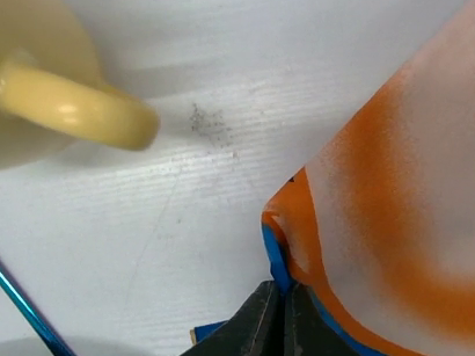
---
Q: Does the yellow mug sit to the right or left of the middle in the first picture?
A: Left
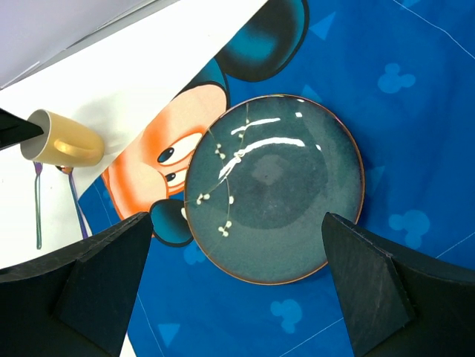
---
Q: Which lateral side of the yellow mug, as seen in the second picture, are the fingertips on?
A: Right
